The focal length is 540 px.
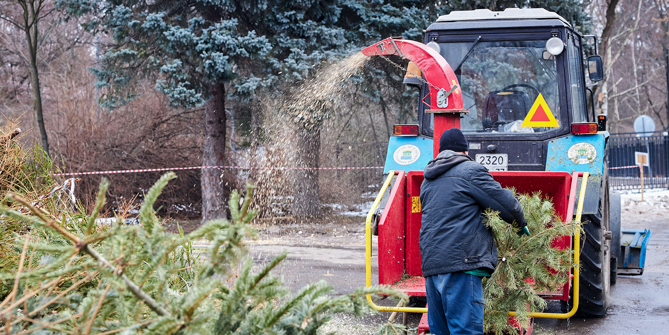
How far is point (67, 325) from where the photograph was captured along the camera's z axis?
1595mm

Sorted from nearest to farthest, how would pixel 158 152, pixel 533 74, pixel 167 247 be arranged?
pixel 167 247
pixel 533 74
pixel 158 152

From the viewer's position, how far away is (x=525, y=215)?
13.1ft

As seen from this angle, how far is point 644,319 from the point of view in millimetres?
5180

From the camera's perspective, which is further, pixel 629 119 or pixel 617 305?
pixel 629 119

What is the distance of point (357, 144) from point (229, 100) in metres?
3.39

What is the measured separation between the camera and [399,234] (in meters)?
4.69

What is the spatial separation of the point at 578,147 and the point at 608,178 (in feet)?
5.79

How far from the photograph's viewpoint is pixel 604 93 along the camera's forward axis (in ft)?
74.7

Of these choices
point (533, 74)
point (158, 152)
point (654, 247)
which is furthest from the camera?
point (158, 152)

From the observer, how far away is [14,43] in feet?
64.5

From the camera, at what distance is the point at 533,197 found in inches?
161

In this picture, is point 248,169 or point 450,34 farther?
point 248,169

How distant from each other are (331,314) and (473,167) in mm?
2211

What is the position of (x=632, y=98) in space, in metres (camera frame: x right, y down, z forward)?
(19.41, -4.48, 35.19)

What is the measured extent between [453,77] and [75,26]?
19886mm

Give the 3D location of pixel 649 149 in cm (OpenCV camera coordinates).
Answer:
(1200, -69, 2056)

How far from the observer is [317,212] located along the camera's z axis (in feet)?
42.1

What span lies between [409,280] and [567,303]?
1.27 metres

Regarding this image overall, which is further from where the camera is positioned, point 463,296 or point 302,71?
point 302,71

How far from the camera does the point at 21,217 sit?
132cm

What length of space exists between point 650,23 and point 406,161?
1108 inches

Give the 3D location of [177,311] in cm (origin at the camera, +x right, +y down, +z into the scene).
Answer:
(-39, 36, 135)
